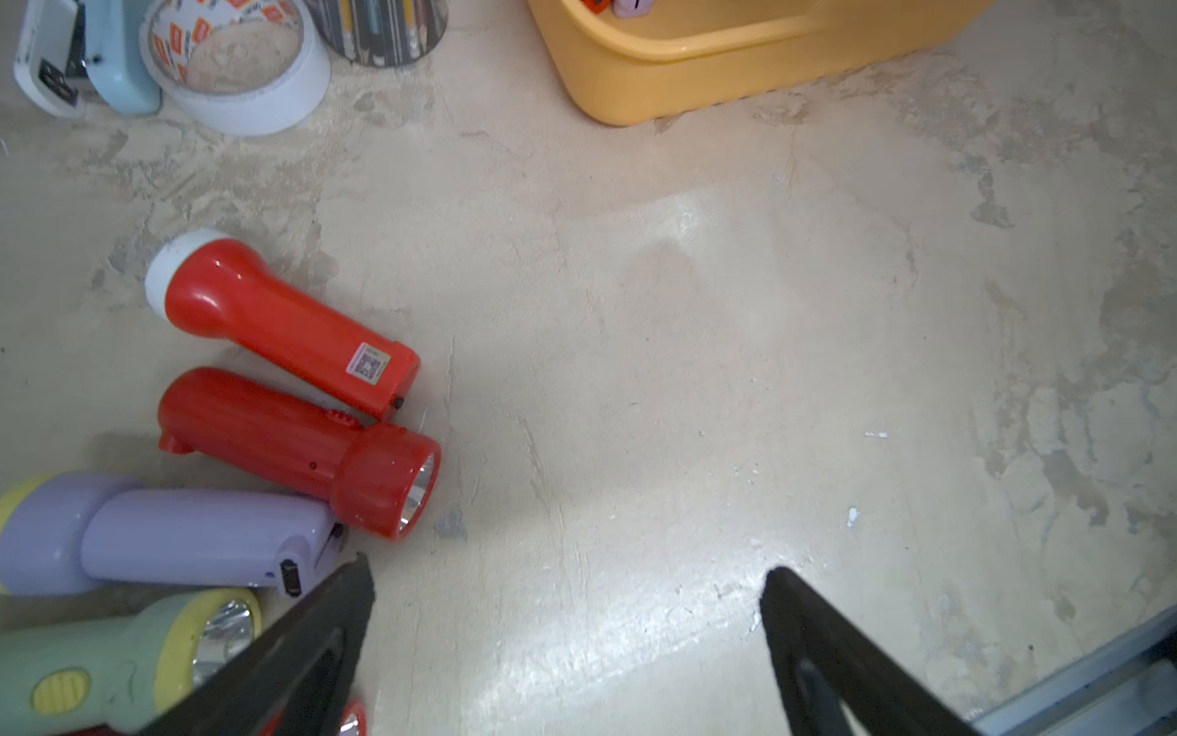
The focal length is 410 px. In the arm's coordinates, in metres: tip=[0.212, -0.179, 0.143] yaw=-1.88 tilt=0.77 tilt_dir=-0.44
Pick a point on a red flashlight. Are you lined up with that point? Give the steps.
Red flashlight: at (214, 289)
Going straight down, the gripper lands at: (544, 533)
Gap right in the picture ≈ -0.153 m
Gap up in the picture ≈ 0.103 m
Picture right, in the arm's axes = (cos(yaw), sin(yaw)) = (cos(-1.88), sin(-1.88)) = (-0.304, -0.953)
Picture up, in the arm's axes = (-sin(yaw), cos(yaw)) = (0.953, -0.304)
Move = gap right × picture right + gap up × picture up = -0.153 × (-0.304, -0.953) + 0.103 × (0.953, -0.304) = (0.145, 0.114) m
New position = tip + move = (0.212, -0.179) + (0.145, 0.114) = (0.357, -0.065) m
Distance to move = √(0.145² + 0.114²) = 0.184 m
Lined up (within 0.02 m)? 0.184 ≥ 0.02, so no
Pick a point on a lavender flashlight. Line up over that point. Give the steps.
Lavender flashlight: at (92, 530)
Going straight down, the gripper lands at: (544, 533)
Gap right in the picture ≈ -0.181 m
Gap up in the picture ≈ 0.006 m
Picture right, in the arm's axes = (cos(yaw), sin(yaw)) = (cos(-1.88), sin(-1.88)) = (-0.304, -0.953)
Picture up, in the arm's axes = (-sin(yaw), cos(yaw)) = (0.953, -0.304)
Move = gap right × picture right + gap up × picture up = -0.181 × (-0.304, -0.953) + 0.006 × (0.953, -0.304) = (0.061, 0.171) m
New position = tip + move = (0.212, -0.179) + (0.061, 0.171) = (0.273, -0.008) m
Distance to move = √(0.061² + 0.171²) = 0.182 m
Lined up to begin with (within 0.02 m)? 0.182 ≥ 0.02, so no
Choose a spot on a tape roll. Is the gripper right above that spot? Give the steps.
Tape roll: at (263, 111)
Going straight down, the gripper lands at: (544, 533)
Gap right in the picture ≈ -0.165 m
Gap up in the picture ≈ 0.217 m
Picture right, in the arm's axes = (cos(yaw), sin(yaw)) = (cos(-1.88), sin(-1.88)) = (-0.304, -0.953)
Picture up, in the arm's axes = (-sin(yaw), cos(yaw)) = (0.953, -0.304)
Move = gap right × picture right + gap up × picture up = -0.165 × (-0.304, -0.953) + 0.217 × (0.953, -0.304) = (0.257, 0.091) m
New position = tip + move = (0.212, -0.179) + (0.257, 0.091) = (0.469, -0.088) m
Distance to move = √(0.257² + 0.091²) = 0.273 m
Lined up (within 0.02 m)? 0.273 ≥ 0.02, so no
